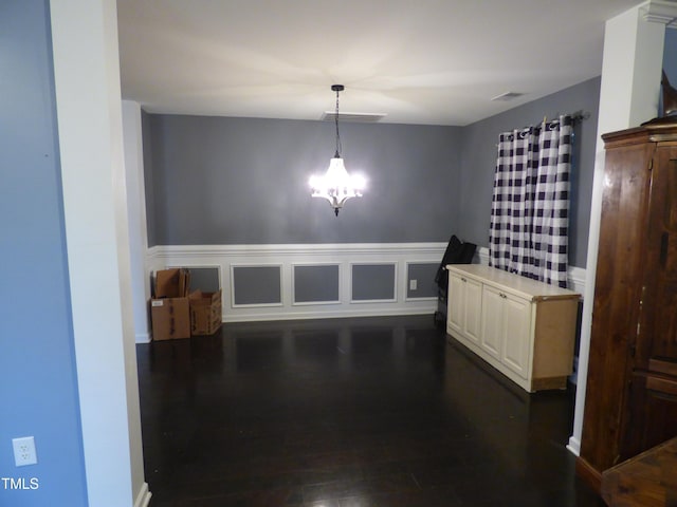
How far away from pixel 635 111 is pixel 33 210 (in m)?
2.86

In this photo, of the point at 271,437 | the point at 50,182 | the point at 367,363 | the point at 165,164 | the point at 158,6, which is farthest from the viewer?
the point at 165,164

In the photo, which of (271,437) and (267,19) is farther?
(271,437)

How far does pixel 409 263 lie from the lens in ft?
16.9

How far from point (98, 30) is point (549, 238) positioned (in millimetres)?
3407

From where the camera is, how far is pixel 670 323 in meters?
1.83

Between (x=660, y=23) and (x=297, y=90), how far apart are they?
248 cm

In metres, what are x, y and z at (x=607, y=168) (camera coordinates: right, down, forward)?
(1.40, -0.44, 2.04)

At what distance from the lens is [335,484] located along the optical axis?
6.92 ft

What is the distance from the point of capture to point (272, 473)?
2189 mm

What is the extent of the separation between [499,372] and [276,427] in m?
2.06

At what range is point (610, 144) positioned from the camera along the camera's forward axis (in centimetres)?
201

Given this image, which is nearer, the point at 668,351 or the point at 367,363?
the point at 668,351

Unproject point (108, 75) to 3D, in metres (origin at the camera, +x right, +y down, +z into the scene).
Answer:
(-0.91, -0.71, 1.56)

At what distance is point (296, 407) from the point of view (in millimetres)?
2900

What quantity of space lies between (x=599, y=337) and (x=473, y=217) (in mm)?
2939

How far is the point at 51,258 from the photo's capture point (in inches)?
63.1

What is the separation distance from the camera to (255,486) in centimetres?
209

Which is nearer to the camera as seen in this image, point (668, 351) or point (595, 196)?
point (668, 351)

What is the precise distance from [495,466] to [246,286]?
11.1 feet

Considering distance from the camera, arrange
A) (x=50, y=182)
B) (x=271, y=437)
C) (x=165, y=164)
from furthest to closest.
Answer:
(x=165, y=164), (x=271, y=437), (x=50, y=182)

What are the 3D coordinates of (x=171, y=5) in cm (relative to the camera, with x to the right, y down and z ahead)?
(-84, -125, 198)

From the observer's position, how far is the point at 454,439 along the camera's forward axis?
2518mm
